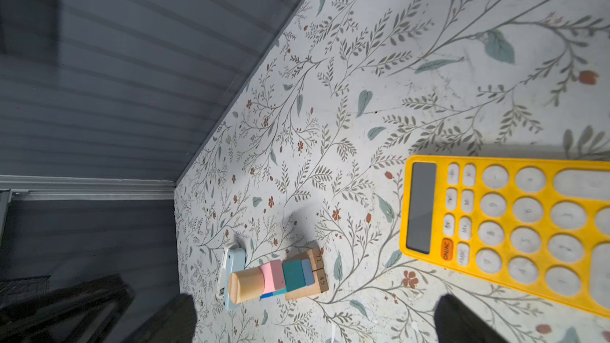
<question>If only the right half of the picture were kept, would the yellow calculator be cropped out?</question>
<answer>no</answer>
<question>Suppose the tan cylinder seen at 246,281 leans over sideways onto the yellow calculator. Which side of the tan cylinder seen at 246,281 should be propped, right or left, camera's view?</question>
<answer>right</answer>
<question>In a depth image where larger numbers mean farther from the camera, which would have the larger value, the tan cylinder seen at 246,281 or the yellow calculator?</question>
<answer>the tan cylinder</answer>
